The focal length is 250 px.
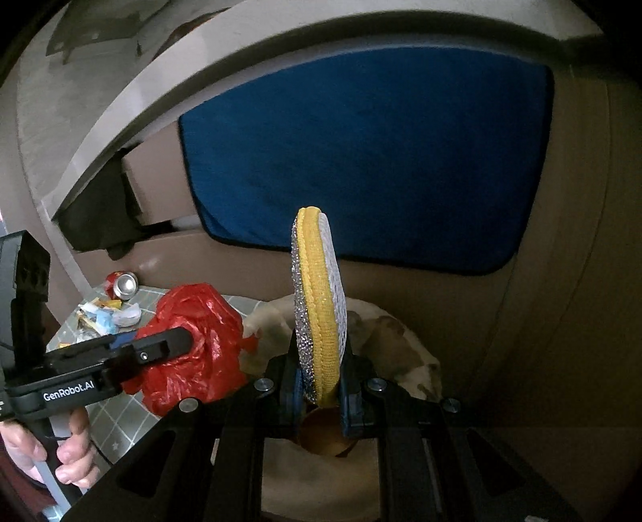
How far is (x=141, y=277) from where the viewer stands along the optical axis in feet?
1.470

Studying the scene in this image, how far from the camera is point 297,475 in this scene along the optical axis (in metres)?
0.134

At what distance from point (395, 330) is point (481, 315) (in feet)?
0.398

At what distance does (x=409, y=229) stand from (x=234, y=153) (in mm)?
184

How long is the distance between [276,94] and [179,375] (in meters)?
0.228

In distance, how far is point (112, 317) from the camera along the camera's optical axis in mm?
317

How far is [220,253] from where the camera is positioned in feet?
1.047

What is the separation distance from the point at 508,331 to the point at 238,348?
0.312 m

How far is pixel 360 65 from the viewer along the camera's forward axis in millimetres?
139

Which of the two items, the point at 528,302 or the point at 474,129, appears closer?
the point at 474,129

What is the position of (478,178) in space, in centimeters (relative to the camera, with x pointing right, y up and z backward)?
(13.0, 7.7, -16.1)

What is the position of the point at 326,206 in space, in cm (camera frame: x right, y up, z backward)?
(0.7, 6.0, -22.4)

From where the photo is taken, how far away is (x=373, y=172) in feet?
0.624

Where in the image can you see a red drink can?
(122, 284)

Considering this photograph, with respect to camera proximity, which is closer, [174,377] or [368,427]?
[368,427]

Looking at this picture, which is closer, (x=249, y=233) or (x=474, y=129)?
(x=474, y=129)

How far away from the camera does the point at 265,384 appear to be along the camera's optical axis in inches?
3.02

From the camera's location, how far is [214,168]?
230mm
